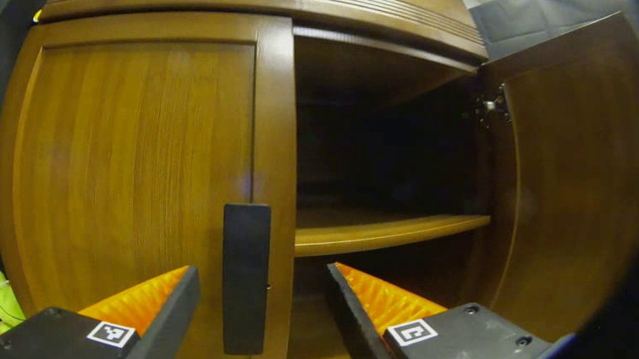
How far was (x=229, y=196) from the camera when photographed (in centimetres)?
19.0

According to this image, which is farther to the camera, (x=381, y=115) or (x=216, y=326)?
(x=381, y=115)

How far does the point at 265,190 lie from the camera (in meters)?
0.20

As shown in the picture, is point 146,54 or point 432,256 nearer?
point 146,54

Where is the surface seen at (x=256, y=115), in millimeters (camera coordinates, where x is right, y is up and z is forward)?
(-47, 54, 194)

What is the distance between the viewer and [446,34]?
0.27m

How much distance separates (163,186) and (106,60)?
132 mm

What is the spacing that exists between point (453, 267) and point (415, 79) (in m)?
0.33

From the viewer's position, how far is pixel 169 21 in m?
0.17

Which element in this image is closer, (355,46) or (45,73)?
(45,73)

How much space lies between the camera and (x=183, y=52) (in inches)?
6.82

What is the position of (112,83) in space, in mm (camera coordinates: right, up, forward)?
(-159, 82, 153)

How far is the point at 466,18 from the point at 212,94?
386 mm

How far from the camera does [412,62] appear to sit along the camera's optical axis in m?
0.29

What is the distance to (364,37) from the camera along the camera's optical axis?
0.24 m

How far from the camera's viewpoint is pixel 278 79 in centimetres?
20.0

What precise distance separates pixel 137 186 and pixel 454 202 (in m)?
0.41
